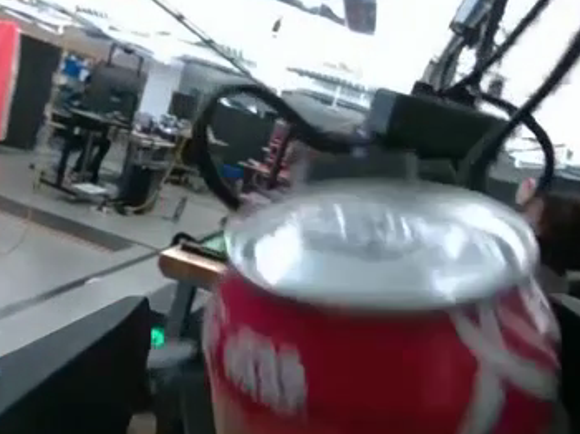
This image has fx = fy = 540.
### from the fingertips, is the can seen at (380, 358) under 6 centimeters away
yes

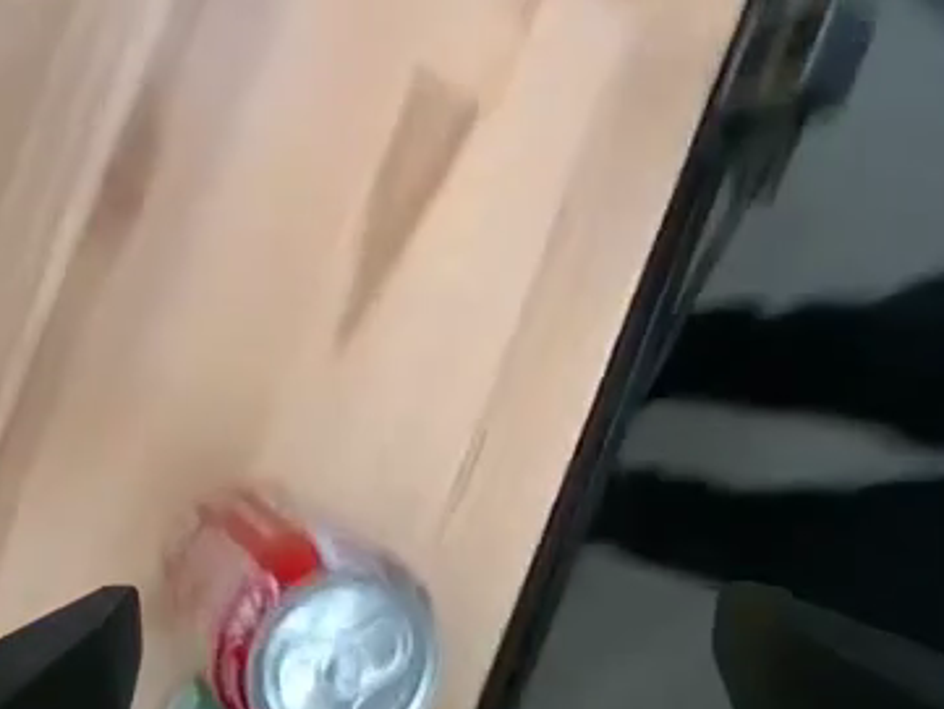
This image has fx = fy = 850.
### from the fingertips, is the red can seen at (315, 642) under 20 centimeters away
yes

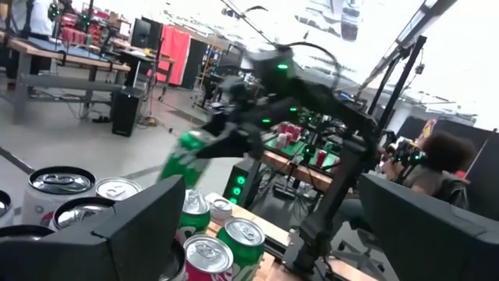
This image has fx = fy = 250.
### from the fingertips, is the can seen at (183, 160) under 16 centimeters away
no

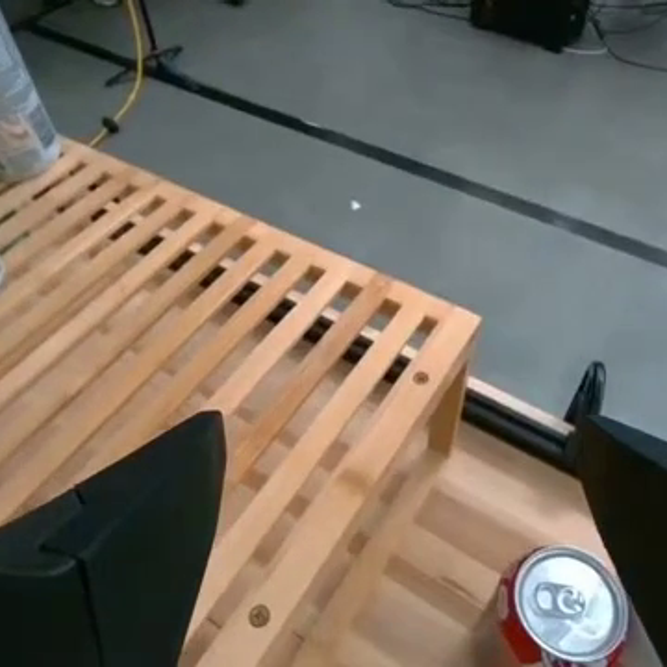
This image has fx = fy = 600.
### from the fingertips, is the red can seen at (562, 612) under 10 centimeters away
no

